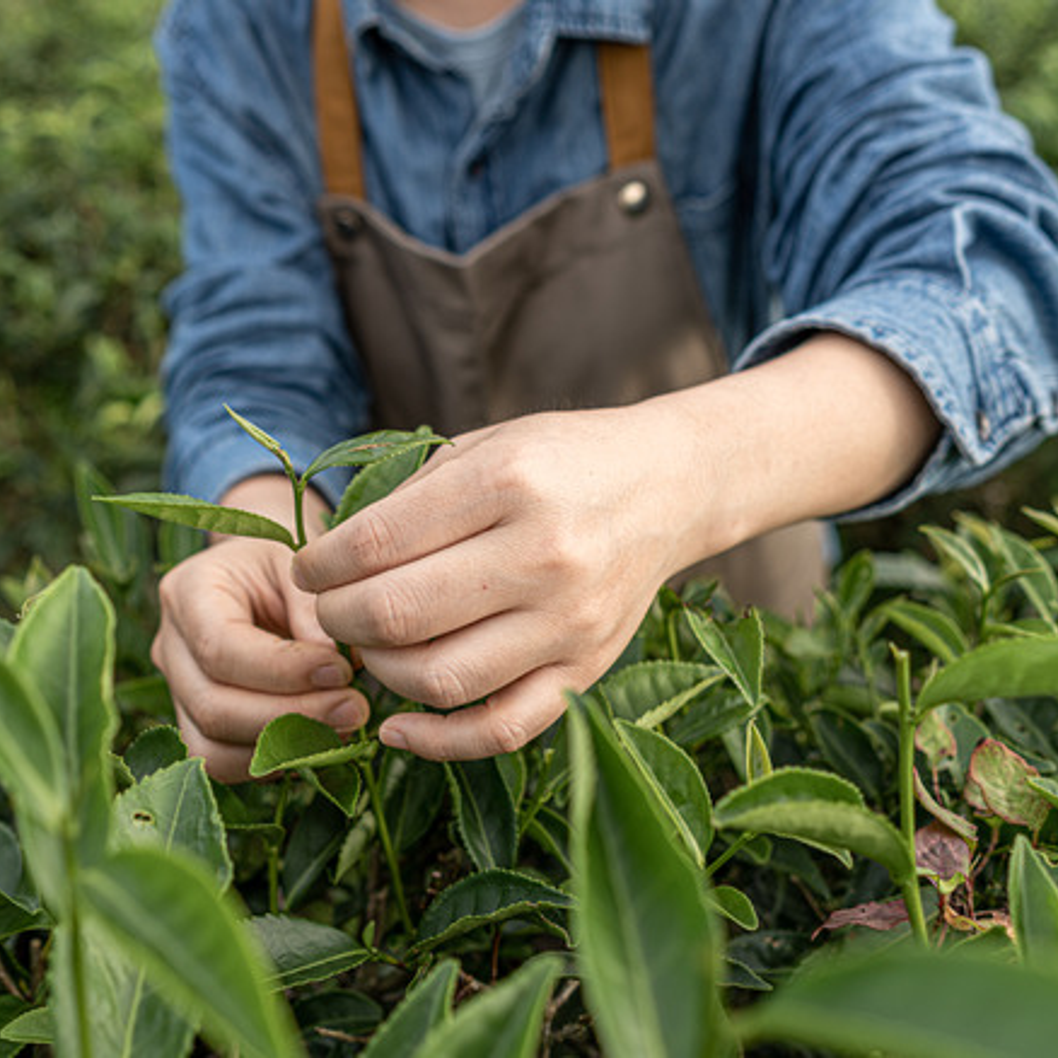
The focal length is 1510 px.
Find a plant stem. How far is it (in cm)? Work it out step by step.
Pixel: (909, 798)
Endpoints: (902, 650), (921, 945)
Size in pixels = √((921 - 902)² + (945 - 650)²) = 296 px
Real size ≈ 8.6 cm
Distance from the camera = focal length × real size / size in pixels = 1510 × 8.6 / 296 = 43.9 cm
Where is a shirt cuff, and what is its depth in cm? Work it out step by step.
Pixel: (938, 370)
Endpoints: (829, 300), (1025, 450)
Size in pixels = √((1025 - 829)² + (450 - 300)²) = 247 px
Real size ≈ 12.7 cm
Distance from the camera = focal length × real size / size in pixels = 1510 × 12.7 / 247 = 77.6 cm
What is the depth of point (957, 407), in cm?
77.0
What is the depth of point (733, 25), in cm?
103.5
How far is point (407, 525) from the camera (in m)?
0.570
